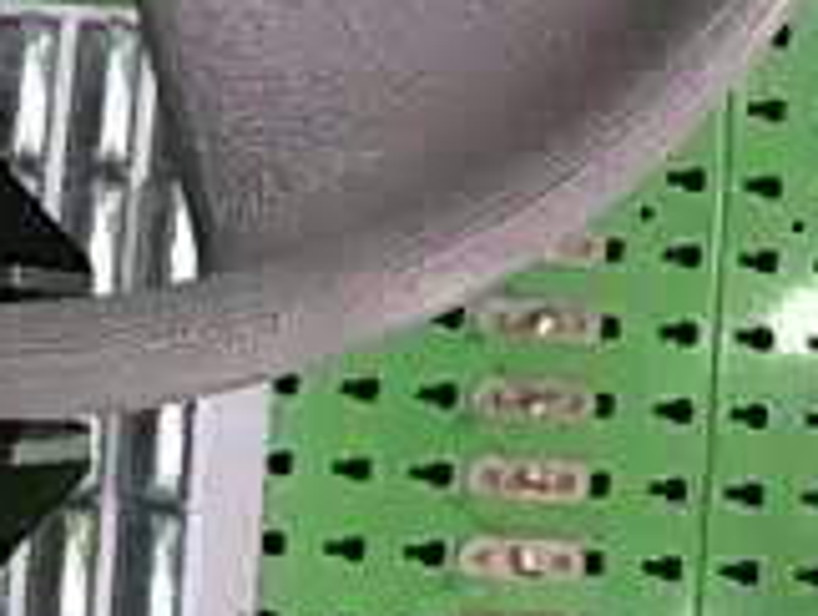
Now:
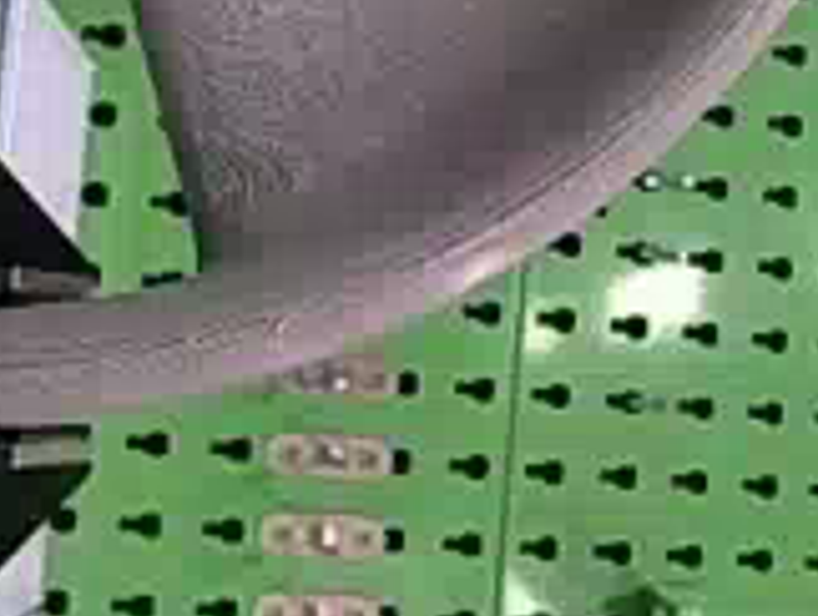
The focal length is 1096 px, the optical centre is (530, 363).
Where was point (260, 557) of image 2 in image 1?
[458, 580]
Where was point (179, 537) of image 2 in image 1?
[381, 559]
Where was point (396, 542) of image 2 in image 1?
[594, 566]
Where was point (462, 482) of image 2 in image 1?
[660, 504]
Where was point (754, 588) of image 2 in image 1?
out of view
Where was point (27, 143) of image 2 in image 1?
hidden
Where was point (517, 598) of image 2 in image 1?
out of view
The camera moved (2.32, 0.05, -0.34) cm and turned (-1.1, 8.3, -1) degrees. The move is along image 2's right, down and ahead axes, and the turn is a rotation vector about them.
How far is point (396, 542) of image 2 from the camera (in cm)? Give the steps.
Match in image 1: (594, 566)
Lens distortion: small
Without the rotation = (594, 566) rotated by (1.1, -8.3, 1) degrees = (432, 544)
Parallax in x = 432 - 396 = 36 px
Pixels from centre = 432 - 530 = -98 px
Depth = (focal length * move right - pixels from centre * move ahead) / parallax = (1096 * 2.32 - (-98) * (-0.34)) / 36 = (2542.72 - 33.32) / 36 = 2509.4 / 36 = 69.7 cm
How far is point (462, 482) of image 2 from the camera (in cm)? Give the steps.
Match in image 1: (660, 504)
Lens distortion: small
Without the rotation = (660, 504) rotated by (1.1, -8.3, 1) degrees = (498, 483)
Parallax in x = 498 - 462 = 36 px
Pixels from centre = 498 - 530 = -32 px
Depth = (focal length * move right - pixels from centre * move ahead) / parallax = (1096 * 2.32 - (-32) * (-0.34)) / 36 = (2542.72 - 10.88) / 36 = 2531.84 / 36 = 70.3 cm
